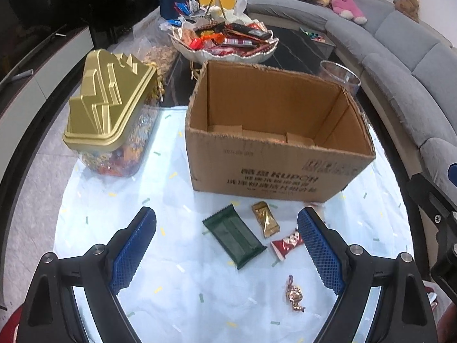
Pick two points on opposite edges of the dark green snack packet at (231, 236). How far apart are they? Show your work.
Real size ≈ 4.7 cm
Edge pixels: (221, 245), (246, 225)
Size in pixels = √((246 − 221)² + (245 − 225)²) = 32 px
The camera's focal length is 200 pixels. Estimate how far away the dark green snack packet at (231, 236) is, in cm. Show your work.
Distance from the camera = focal length × real size / size in pixels = 200 × 4.7 / 32 = 29.4 cm
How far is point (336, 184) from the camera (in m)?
0.254
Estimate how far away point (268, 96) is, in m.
0.317
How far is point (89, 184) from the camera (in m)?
0.303
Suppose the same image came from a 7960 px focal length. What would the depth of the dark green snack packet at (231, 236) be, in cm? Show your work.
Distance from the camera = focal length × real size / size in pixels = 7960 × 4.7 / 32 = 1169.1 cm
